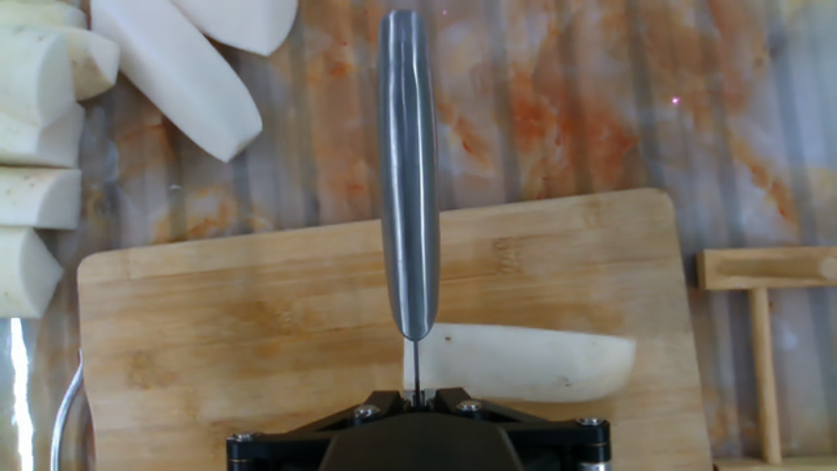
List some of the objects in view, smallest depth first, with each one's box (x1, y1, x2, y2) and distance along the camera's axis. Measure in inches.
white radish piece: [404, 323, 636, 403]; 11.5 in
white radish piece: [0, 26, 75, 126]; 12.0 in
wooden rack: [697, 247, 837, 471]; 12.4 in
white radish piece: [0, 105, 85, 169]; 12.8 in
white radish piece: [50, 27, 119, 101]; 12.9 in
white radish piece: [0, 228, 63, 318]; 12.9 in
white radish piece: [0, 167, 81, 230]; 13.0 in
wooden cutting board: [78, 190, 711, 471]; 13.1 in
white radish piece: [92, 0, 263, 162]; 13.2 in

